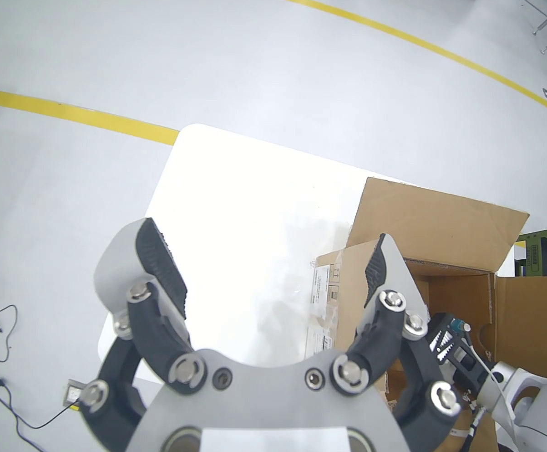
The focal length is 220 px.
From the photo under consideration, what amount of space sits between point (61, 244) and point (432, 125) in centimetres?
239.3

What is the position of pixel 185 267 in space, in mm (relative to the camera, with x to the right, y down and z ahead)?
(-195, 93, 478)

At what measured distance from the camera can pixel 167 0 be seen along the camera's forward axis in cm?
147.6

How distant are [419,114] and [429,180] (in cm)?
50.6

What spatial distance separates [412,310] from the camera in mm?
86

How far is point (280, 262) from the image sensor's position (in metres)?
0.51

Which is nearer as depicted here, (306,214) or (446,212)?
(446,212)

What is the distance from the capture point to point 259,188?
54.4cm

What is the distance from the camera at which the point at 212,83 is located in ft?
4.44

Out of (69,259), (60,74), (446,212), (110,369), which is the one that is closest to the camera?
(110,369)

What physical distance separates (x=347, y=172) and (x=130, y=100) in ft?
4.62

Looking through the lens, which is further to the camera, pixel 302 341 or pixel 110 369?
pixel 302 341

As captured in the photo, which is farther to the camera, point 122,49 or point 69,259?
point 122,49

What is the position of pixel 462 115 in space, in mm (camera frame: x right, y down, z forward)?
(1423, -829, 1557)

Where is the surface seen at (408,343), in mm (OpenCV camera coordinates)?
(52, 45, 80)

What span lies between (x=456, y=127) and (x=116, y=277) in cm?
214.5

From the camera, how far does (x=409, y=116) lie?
1489 millimetres

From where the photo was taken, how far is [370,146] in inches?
54.97

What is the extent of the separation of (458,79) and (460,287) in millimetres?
2086

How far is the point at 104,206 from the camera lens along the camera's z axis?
3.615 ft

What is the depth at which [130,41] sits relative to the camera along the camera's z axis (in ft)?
4.46

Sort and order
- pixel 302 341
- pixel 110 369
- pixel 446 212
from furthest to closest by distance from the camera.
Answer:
1. pixel 302 341
2. pixel 446 212
3. pixel 110 369

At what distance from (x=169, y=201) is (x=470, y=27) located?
3.13 meters
